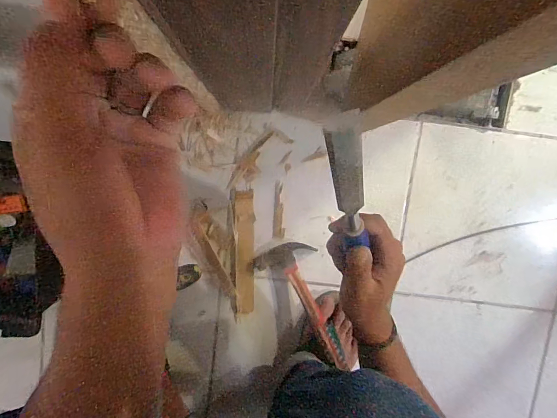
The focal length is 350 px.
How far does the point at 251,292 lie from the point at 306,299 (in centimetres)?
9.9

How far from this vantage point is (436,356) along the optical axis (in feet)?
2.04

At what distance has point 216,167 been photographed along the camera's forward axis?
0.58 metres

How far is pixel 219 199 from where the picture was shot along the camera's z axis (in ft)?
1.93

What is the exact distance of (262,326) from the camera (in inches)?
24.10

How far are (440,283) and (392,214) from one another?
0.15 meters

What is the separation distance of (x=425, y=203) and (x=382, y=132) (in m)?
0.14

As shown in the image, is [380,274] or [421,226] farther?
[421,226]

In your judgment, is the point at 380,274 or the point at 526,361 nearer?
the point at 380,274

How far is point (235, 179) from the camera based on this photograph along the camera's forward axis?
59.0cm

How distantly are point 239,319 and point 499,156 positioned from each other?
20.37 inches

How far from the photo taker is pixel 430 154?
1.932 ft

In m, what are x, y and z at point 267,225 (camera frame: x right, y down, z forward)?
(-0.018, 0.027, 0.595)

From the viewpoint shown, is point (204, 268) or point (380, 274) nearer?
point (380, 274)

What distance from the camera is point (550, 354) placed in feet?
2.03

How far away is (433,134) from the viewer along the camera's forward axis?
0.58 meters

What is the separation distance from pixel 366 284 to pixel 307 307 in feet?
0.84

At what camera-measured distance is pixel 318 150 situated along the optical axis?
22.66 inches

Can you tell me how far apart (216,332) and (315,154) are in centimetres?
35.3

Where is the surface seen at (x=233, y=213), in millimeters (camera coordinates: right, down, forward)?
(-76, 7, 592)

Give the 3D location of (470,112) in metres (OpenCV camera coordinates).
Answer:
(0.329, -0.165, 0.602)
